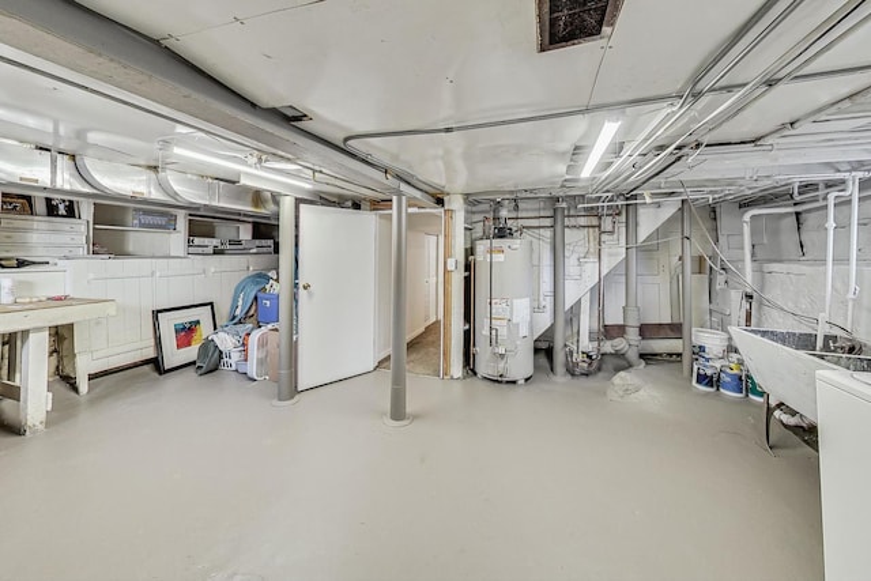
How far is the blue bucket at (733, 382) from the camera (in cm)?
328.1
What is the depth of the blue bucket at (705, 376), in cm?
341.2
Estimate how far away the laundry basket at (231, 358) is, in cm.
384.2
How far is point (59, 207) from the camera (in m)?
3.250
